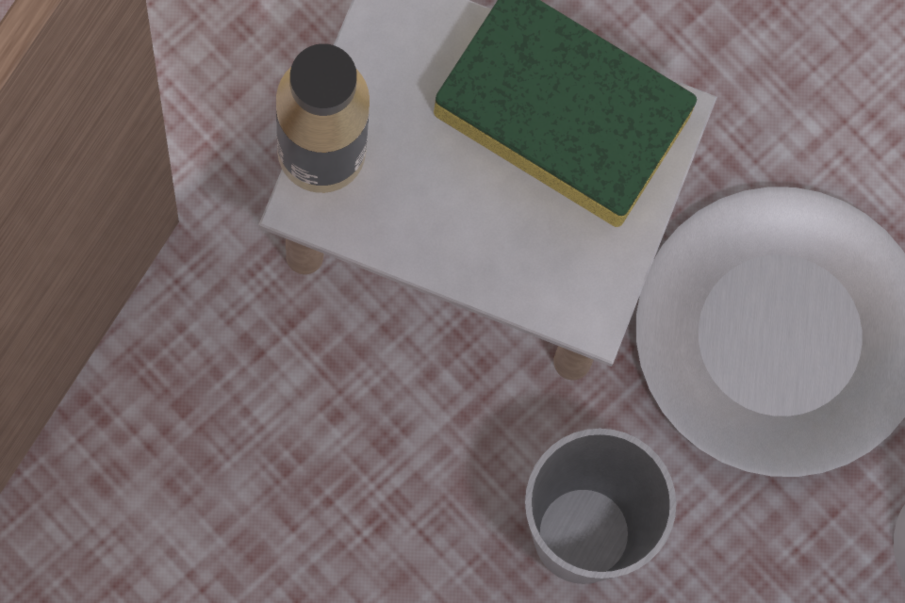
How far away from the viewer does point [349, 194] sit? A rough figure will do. 170cm
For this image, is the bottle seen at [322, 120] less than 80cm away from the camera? no
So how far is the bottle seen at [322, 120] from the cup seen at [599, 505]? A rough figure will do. 29cm
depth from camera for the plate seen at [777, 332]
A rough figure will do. 180cm
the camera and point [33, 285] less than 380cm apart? yes
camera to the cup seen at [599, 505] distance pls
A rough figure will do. 177cm
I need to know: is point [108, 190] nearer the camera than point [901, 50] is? yes
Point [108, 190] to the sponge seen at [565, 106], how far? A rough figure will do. 24cm
